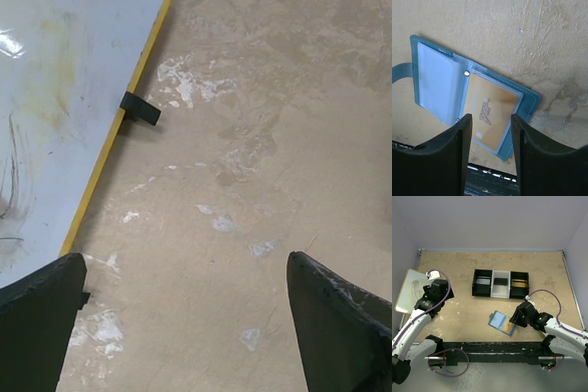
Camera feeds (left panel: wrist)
The surface at (29, 343) vs the surface at (134, 242): is the first one nearer the camera?

yes

How far away does the surface at (314, 341) sit from the point where this was shot? Use a full sentence.

In this image, the depth of the surface at (314, 341) is roughly 112 millimeters.

Camera distance of the surface at (175, 105)? Use a full sentence.

The distance from the camera to the surface at (175, 105) is 323 millimeters.

What's the depth of the surface at (275, 147) in this frame? Use a full sentence.

The distance between the lens and the surface at (275, 147) is 319 millimeters.

The surface at (110, 31) from the surface at (134, 242), distance? Use a full sentence.

A straight line from the surface at (110, 31) to the surface at (134, 242) would be 159 millimeters long.

Estimate the distance from the camera to the surface at (241, 300). Use a full sentence.

From where the picture was taken, the surface at (241, 300) is about 306 millimeters away.

How far into the scene is the surface at (110, 31), counting from the camera? Use a full sentence.

Seen from the camera, the surface at (110, 31) lies at a depth of 286 millimeters.

